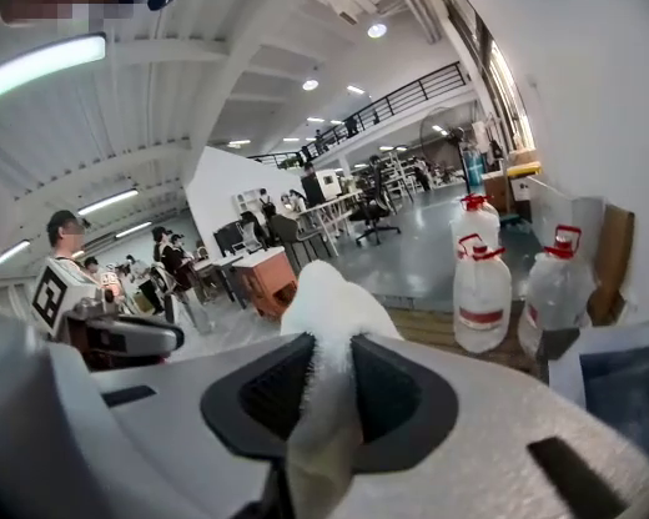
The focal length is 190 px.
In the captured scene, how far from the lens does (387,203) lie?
2487mm

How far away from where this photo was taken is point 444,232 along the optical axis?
199.3cm

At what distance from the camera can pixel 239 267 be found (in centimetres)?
204.0

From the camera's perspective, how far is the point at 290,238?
2.440m

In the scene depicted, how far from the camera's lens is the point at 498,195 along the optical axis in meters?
1.584

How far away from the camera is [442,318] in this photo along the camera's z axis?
3.390ft

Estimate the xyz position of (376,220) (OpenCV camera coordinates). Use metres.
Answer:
(0.762, -0.572, 2.641)

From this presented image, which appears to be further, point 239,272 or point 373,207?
point 373,207

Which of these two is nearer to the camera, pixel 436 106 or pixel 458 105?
pixel 458 105

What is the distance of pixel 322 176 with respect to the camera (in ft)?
8.622

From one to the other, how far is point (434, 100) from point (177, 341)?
7037mm

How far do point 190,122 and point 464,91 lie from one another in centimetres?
657.9

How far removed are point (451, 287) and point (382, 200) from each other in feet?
5.421

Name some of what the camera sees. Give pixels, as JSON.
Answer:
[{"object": "towel", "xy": [330, 295]}]

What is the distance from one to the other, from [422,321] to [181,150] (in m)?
3.876

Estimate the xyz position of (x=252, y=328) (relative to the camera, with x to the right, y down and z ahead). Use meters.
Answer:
(-0.879, 0.863, 2.194)

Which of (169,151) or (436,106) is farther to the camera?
(436,106)

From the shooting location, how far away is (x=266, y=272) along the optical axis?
74.03 inches
